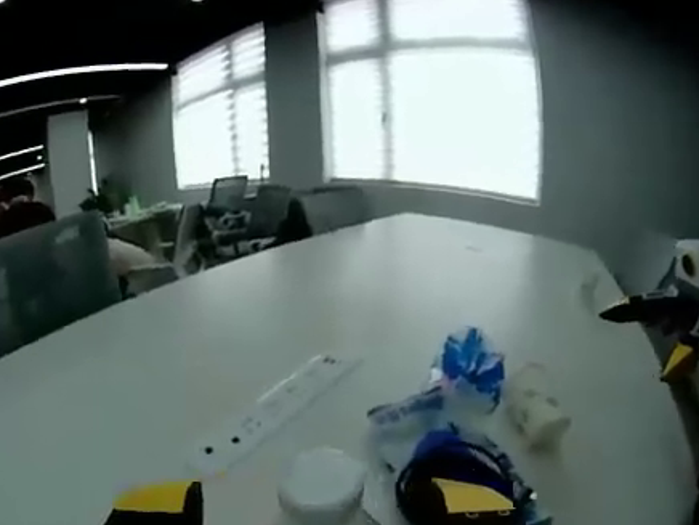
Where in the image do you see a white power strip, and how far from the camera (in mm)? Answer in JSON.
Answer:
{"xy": [268, 411], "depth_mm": 380}

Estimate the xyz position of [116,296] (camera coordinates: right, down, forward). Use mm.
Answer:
(-660, 70, 794)

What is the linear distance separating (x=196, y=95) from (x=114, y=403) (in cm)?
447.9

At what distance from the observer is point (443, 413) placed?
0.34 meters

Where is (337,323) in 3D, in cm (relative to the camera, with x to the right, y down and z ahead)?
(-2.1, 10.6, 58.5)

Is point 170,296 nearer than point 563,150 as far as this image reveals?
Yes

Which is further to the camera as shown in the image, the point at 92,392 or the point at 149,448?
the point at 92,392

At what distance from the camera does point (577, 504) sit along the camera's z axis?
0.711 ft

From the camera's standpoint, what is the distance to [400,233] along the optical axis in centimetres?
114.2

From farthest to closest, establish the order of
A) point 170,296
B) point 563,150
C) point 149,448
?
1. point 563,150
2. point 170,296
3. point 149,448

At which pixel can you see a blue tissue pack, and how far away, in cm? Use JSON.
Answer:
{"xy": [472, 366], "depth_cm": 42.2}

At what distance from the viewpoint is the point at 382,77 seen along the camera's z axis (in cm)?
248.7

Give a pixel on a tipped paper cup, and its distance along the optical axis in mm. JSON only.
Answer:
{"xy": [536, 406], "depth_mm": 314}

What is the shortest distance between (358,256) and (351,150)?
216.6 cm

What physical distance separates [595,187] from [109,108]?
6.92 metres

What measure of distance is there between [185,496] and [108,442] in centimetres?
39.1

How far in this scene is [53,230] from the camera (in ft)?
2.26

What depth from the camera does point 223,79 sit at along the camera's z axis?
3435 millimetres

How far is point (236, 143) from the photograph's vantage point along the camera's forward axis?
3.58 m

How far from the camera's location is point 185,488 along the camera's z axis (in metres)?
0.07

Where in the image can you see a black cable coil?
(459, 471)
